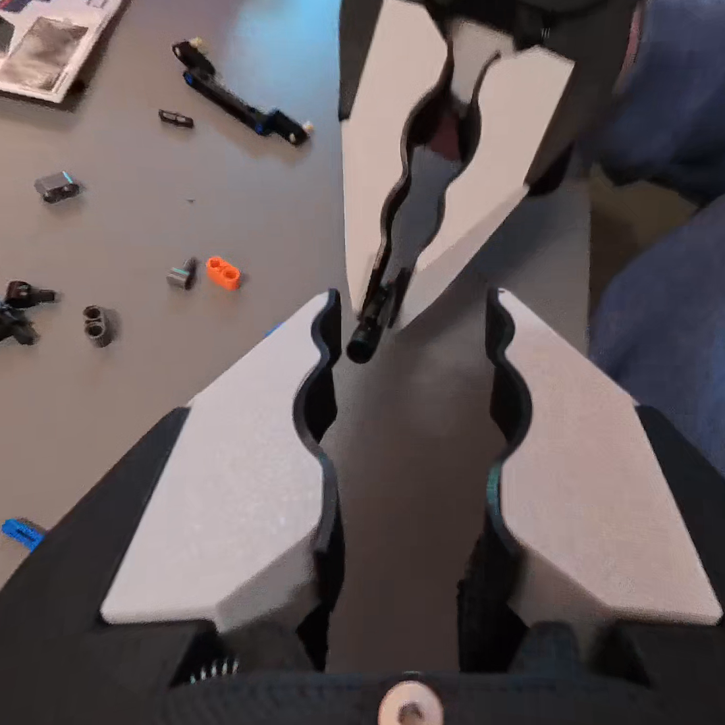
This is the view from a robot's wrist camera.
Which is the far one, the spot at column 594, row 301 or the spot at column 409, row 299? The spot at column 594, row 301
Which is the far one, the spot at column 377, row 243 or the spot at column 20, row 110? The spot at column 20, row 110
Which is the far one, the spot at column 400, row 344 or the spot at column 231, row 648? The spot at column 400, row 344
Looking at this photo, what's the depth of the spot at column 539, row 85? About 16.0 centimetres
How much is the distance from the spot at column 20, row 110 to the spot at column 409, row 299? About 22.4 centimetres
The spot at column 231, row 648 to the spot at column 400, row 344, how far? About 18.4 centimetres
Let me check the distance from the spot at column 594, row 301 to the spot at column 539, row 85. About 16.5 centimetres
